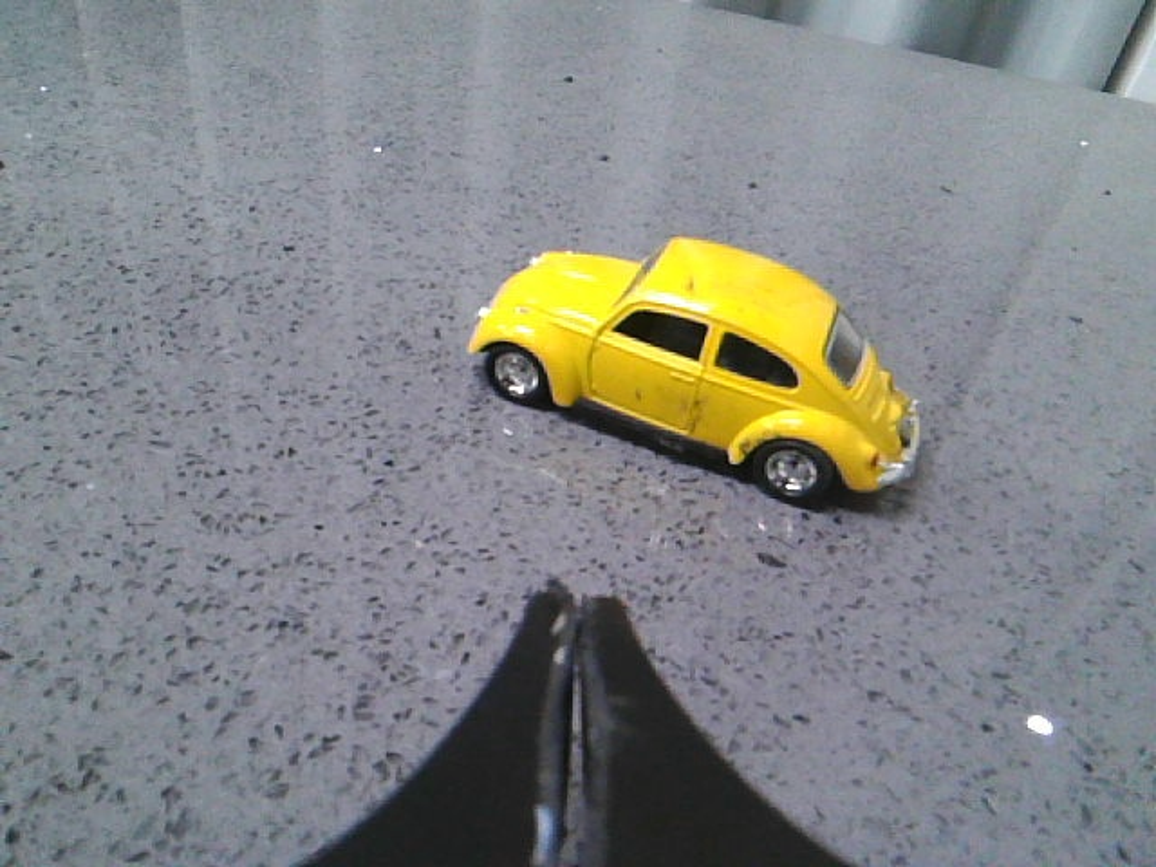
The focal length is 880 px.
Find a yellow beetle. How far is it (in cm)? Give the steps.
Pixel: (705, 342)
Edges: (507, 281), (918, 430)
Span in the image = √((918 − 507)² + (430 − 281)²) = 437 px
Physical span ≈ 10.6 cm
Distance from the camera = focal length × physical span / span in the image = 880 × 10.6 / 437 = 21.3 cm
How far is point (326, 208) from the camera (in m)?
0.29
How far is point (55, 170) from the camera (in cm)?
27.8
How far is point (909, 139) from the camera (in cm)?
42.4
